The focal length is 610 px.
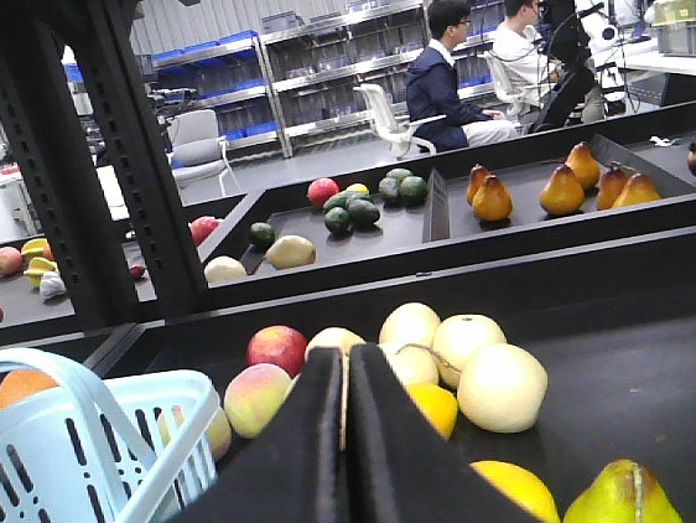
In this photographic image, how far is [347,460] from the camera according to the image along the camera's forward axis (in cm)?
11.4

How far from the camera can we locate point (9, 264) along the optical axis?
5.383 ft

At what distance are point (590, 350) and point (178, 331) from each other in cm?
53.2

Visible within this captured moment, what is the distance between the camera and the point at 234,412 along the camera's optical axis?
2.128 ft

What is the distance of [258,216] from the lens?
150.2 centimetres

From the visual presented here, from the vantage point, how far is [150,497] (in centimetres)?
37.1

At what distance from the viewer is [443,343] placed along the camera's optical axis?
2.146ft

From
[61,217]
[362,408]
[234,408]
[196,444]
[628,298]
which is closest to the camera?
[362,408]

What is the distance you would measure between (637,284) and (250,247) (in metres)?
0.82

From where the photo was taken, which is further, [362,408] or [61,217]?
[61,217]

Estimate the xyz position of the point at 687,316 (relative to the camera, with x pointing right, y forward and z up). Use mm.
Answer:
(387, 713, -63)

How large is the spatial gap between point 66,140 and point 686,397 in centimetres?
82.2

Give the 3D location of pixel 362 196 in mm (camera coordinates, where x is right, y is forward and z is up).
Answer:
(32, 1408, 150)

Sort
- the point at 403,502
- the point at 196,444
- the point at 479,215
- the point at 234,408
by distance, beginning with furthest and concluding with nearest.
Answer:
the point at 479,215
the point at 234,408
the point at 196,444
the point at 403,502

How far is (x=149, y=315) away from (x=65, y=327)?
14.8 centimetres

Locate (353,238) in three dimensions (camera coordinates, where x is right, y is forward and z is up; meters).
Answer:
(0.011, 1.276, 0.047)

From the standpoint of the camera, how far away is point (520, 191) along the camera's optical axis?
1.33 metres

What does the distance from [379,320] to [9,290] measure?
1109 mm

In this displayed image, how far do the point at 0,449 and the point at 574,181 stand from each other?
965 mm

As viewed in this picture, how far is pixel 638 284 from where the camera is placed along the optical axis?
0.79m

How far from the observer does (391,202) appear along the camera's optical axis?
1.47 m

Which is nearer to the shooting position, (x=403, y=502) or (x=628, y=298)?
(x=403, y=502)

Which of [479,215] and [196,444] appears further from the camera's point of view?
[479,215]
